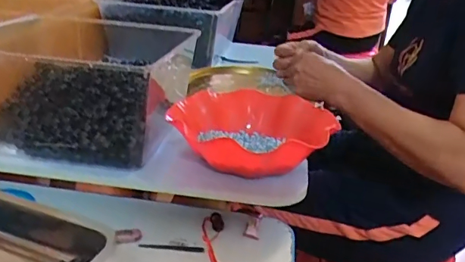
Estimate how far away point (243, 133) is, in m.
0.593
